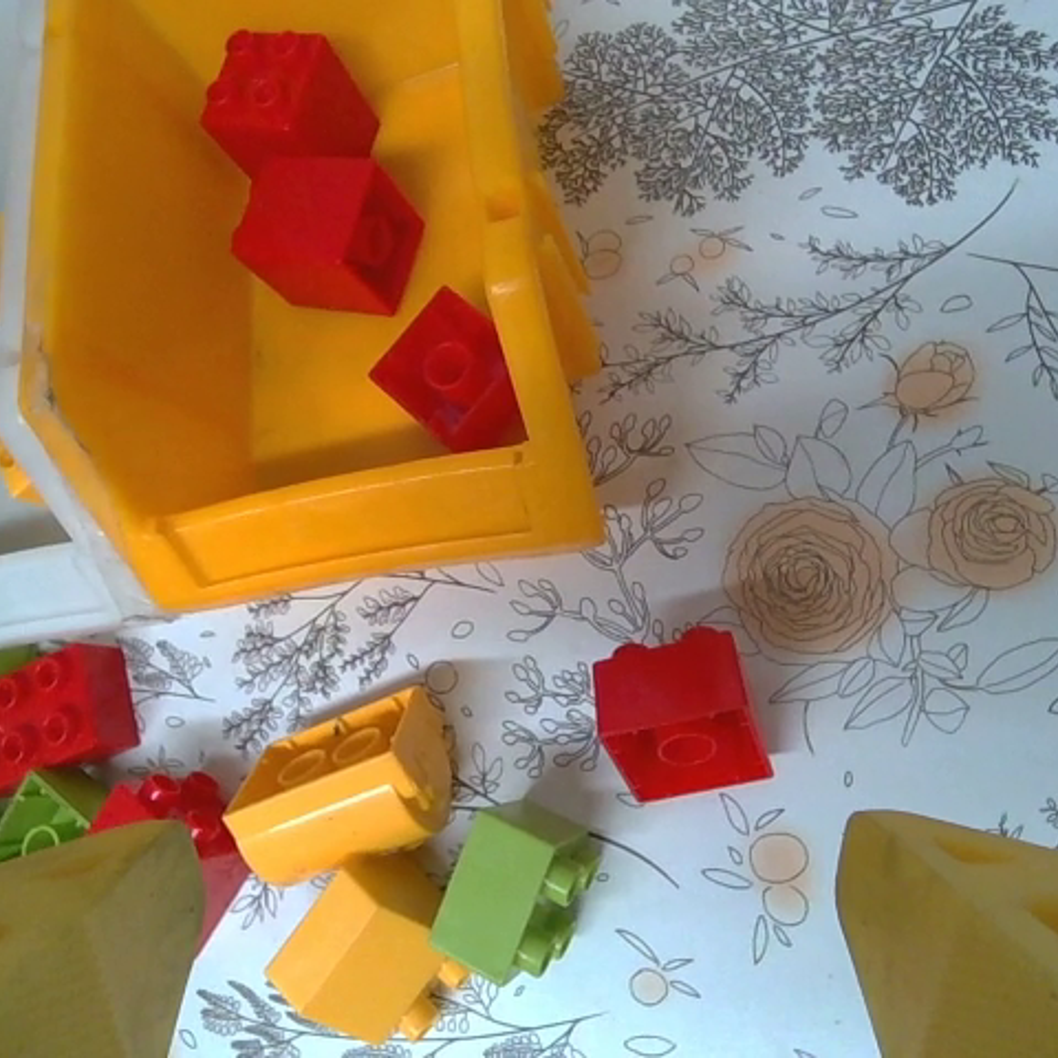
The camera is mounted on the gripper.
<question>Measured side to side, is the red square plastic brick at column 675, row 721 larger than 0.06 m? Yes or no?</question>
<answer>no</answer>
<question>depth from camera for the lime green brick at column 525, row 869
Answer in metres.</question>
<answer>0.182 m</answer>
